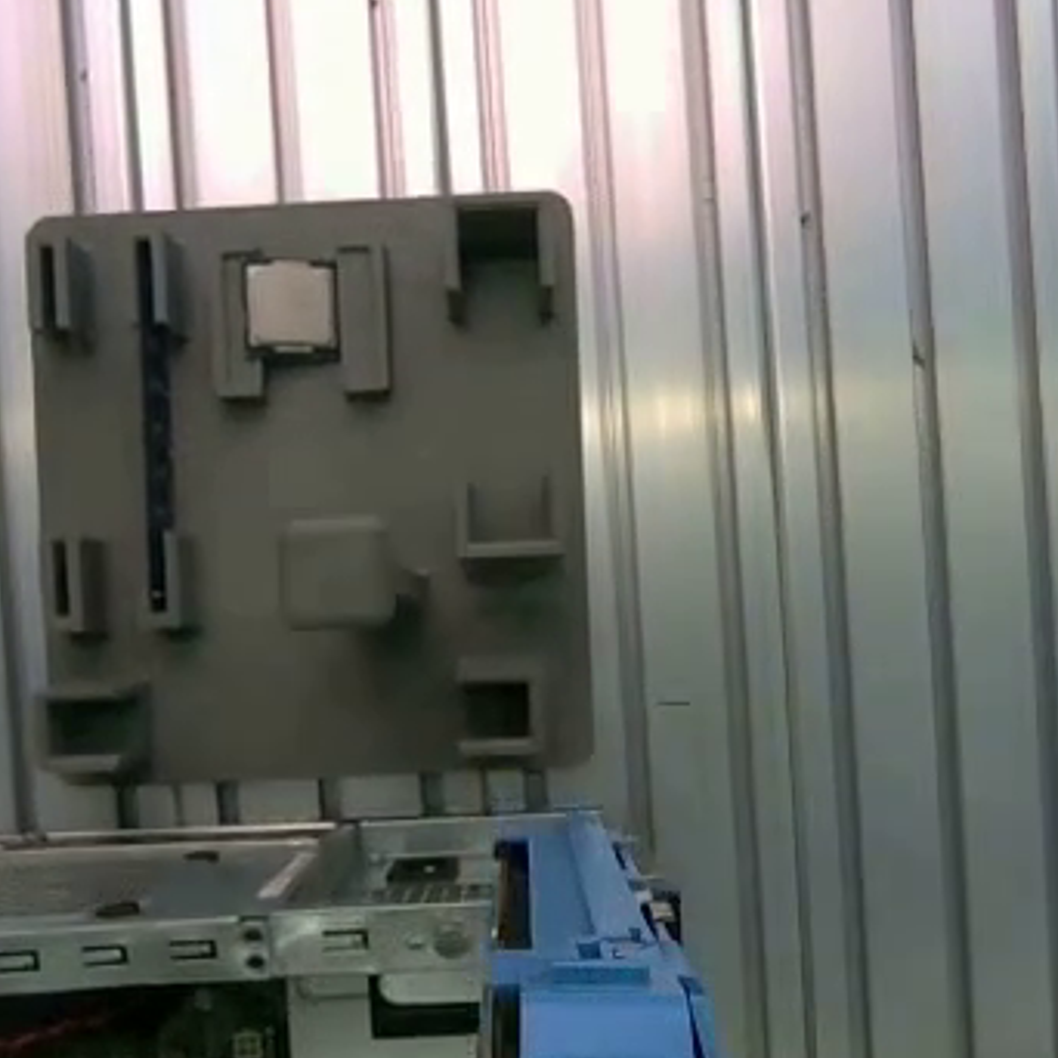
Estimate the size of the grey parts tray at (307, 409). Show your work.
Real size ~ 21.5 cm
Edge pixels: (295, 210), (317, 775)
Apparent size = sqrt((317 - 295)**2 + (775 - 210)**2) = 565 px
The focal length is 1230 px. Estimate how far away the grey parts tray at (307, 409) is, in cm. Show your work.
Depth = focal length * real size / apparent size = 1230 * 21.5 / 565 = 46.8 cm
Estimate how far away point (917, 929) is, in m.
0.47
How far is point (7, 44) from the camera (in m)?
0.47
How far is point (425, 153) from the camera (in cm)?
46.9
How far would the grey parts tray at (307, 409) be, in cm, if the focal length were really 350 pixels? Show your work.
Depth = focal length * real size / apparent size = 350 * 21.5 / 565 = 13.3 cm
